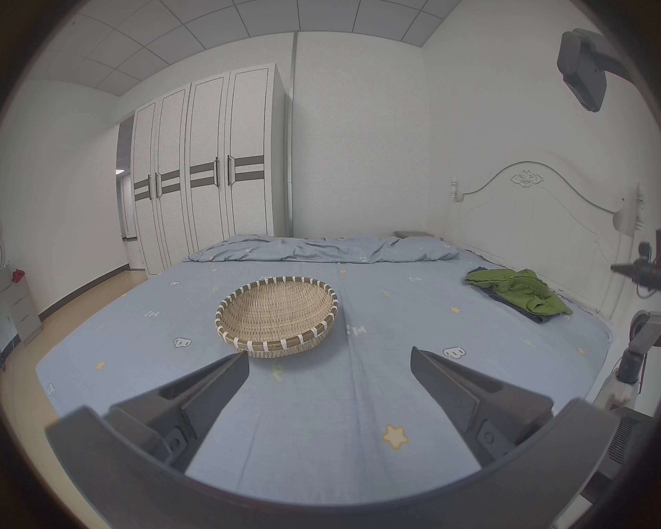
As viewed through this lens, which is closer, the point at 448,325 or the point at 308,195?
the point at 448,325

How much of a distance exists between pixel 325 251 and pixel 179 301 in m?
0.679

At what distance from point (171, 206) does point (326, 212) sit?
1503 millimetres

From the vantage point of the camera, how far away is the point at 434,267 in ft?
2.717

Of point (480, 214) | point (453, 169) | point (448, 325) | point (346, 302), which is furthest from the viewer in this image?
point (453, 169)

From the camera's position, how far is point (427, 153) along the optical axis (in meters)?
1.671

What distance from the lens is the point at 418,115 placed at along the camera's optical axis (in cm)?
150.6

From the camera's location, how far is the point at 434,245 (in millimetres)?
1010

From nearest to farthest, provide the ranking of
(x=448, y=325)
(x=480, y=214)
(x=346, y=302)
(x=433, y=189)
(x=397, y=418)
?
(x=397, y=418)
(x=448, y=325)
(x=346, y=302)
(x=480, y=214)
(x=433, y=189)

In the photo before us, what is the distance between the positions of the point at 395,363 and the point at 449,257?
0.906 m

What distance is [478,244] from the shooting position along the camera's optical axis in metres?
1.077

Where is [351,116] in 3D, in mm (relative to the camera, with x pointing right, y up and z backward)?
(214, 1547, -1521)

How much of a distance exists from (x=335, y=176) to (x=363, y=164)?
320 mm

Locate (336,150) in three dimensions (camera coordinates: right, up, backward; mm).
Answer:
(60, 1177, -1643)

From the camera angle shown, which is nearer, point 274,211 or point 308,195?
point 274,211

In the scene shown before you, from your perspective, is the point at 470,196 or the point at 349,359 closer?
the point at 349,359

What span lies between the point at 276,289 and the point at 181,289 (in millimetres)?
428

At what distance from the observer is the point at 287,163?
164.4cm

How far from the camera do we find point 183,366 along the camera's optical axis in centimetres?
25.7

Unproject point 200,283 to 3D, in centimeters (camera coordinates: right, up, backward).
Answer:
(-52.3, -7.4, -62.3)

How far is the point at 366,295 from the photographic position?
0.567 metres

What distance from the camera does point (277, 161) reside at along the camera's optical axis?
4.531 feet

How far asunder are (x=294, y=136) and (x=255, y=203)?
90.0cm
